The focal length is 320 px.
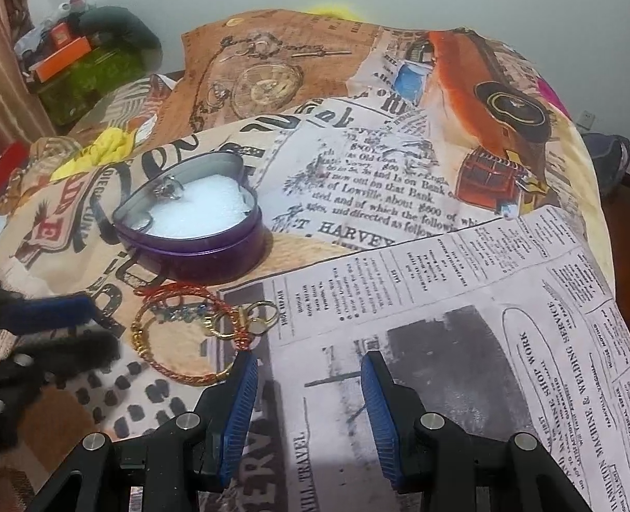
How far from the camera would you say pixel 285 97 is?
0.459 meters

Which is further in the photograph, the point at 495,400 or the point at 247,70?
the point at 247,70

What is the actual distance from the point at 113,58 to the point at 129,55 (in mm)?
115

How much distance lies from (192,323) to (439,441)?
141mm

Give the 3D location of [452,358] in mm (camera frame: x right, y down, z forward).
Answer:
(66, 48, 138)

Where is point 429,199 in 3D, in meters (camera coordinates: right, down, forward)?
(0.081, -0.041, 0.214)

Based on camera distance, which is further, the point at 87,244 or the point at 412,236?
the point at 87,244

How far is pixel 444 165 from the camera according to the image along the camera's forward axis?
23.4cm

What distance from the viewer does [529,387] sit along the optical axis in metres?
0.119

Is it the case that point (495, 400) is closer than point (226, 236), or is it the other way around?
point (495, 400)

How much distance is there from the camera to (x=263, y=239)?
19.3 cm

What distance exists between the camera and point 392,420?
0.249 feet

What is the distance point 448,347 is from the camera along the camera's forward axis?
14.3 cm

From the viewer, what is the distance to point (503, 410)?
114mm

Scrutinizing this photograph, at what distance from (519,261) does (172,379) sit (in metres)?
0.213

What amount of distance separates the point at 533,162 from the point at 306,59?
39.9 cm

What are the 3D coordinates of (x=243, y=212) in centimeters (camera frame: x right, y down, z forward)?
(-4.5, -2.8, 19.9)

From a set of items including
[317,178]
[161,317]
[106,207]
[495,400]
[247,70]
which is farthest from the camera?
[247,70]

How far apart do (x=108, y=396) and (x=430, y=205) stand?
0.756 feet

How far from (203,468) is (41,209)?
0.377 metres

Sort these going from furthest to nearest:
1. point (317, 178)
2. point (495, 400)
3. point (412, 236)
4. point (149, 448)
point (317, 178)
point (412, 236)
point (495, 400)
point (149, 448)

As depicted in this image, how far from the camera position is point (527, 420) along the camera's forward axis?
0.108m

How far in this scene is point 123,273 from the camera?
18.5cm
